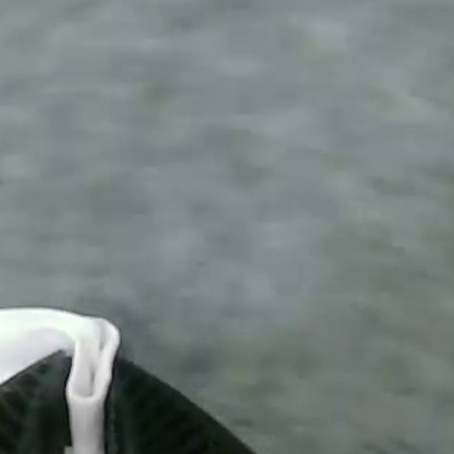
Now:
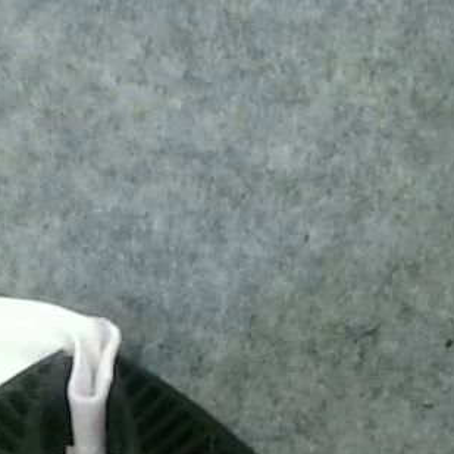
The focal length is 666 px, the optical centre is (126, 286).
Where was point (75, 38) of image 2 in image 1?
[357, 37]
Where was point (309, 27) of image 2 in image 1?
out of view
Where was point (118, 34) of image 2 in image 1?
[400, 40]
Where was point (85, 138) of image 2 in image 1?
[348, 142]
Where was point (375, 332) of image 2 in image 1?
out of view
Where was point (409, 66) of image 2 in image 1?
out of view
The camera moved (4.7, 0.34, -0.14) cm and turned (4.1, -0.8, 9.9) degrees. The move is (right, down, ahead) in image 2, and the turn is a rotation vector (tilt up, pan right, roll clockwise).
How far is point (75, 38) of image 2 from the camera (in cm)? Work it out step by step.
In image 1: (357, 37)
Lens distortion: small
Without the rotation = (357, 37) rotated by (-4.1, 0.8, -9.9) degrees = (320, 53)
Shift in x = 320 - 75 = 245 px
Pixels from centre = 320 - 126 = 194 px
Depth = (focal length · move right - pixels from centre · move ahead) / shift = (666 · 4.7 - 194 · (-0.14)) / 245 = (3130.2 - (-27.16)) / 245 = 3157.36 / 245 = 12.9 cm
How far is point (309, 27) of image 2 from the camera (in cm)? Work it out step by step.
In image 1: out of view, so can't triangulate
Estimated depth ≈ 13.3 cm
